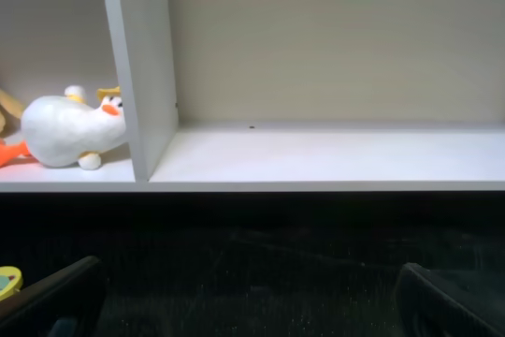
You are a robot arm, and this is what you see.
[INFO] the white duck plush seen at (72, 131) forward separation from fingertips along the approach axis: 8.6 inches
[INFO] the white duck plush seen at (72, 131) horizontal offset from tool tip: Left: 7.4 inches
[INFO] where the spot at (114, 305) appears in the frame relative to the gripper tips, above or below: Below
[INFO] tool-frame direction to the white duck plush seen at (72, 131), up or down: Down
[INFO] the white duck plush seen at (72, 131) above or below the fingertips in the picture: Above
